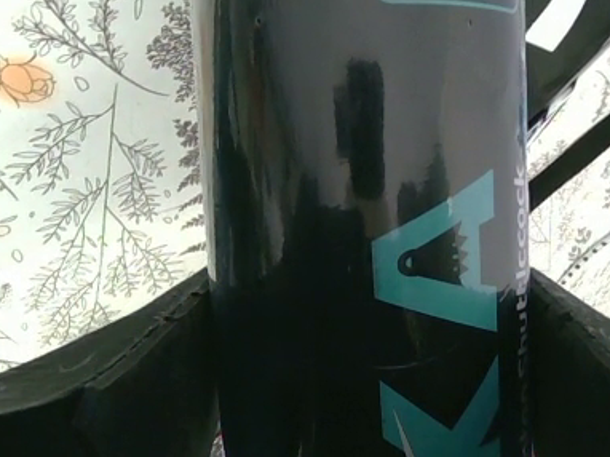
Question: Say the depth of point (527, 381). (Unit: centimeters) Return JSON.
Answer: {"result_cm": 11.9}

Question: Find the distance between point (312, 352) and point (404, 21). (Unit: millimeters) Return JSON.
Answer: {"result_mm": 54}

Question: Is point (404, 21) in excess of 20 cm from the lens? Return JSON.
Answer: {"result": false}

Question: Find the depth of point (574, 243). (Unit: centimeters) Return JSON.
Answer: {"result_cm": 53.1}

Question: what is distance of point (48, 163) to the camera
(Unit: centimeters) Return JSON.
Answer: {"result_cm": 27.7}

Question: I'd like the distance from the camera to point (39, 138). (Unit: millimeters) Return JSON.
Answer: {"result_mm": 268}

